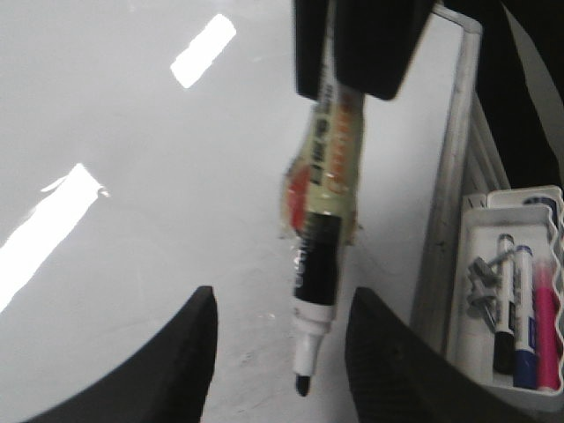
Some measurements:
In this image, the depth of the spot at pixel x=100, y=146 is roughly 257 millimeters.
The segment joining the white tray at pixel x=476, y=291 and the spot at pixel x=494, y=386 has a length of 91 millimeters.
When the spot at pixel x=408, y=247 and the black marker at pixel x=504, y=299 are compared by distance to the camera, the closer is the spot at pixel x=408, y=247.
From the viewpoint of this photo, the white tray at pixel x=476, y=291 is 409 millimeters away.
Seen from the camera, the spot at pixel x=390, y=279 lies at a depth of 255 millimeters.
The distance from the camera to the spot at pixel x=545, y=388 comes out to 329 millimeters.
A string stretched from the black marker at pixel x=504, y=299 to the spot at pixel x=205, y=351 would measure 377 millimeters.
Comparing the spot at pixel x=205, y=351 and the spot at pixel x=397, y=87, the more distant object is the spot at pixel x=397, y=87.
